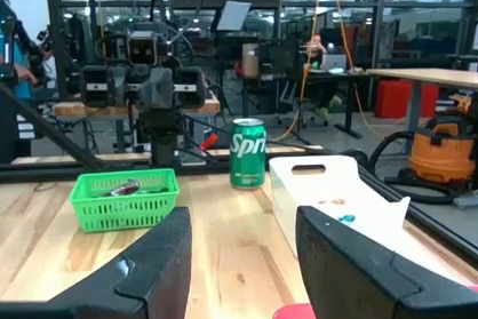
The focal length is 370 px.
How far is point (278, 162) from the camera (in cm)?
57.9
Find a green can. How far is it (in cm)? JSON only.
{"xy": [248, 130], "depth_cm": 64.6}
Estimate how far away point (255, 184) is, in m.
0.677
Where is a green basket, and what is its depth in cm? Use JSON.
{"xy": [134, 210], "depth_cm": 52.6}
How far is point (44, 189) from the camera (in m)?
0.695
